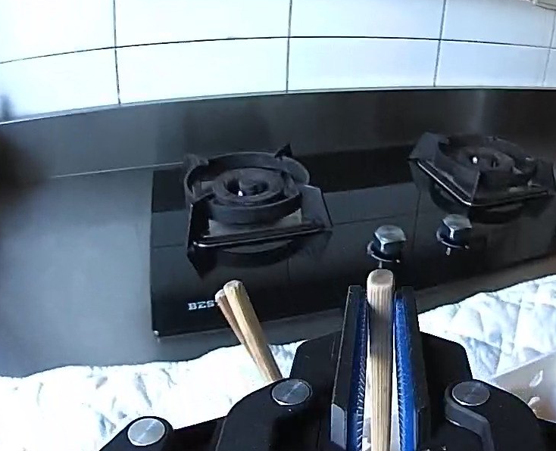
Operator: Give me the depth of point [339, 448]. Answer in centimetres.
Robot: 7.4 cm
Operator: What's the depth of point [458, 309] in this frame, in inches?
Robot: 19.2 in
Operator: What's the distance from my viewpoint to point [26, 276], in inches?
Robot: 23.0 in
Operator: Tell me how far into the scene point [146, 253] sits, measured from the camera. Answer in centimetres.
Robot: 63.6 cm
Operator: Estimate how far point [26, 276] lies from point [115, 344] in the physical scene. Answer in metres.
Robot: 0.204 m
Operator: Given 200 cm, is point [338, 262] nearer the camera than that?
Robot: Yes
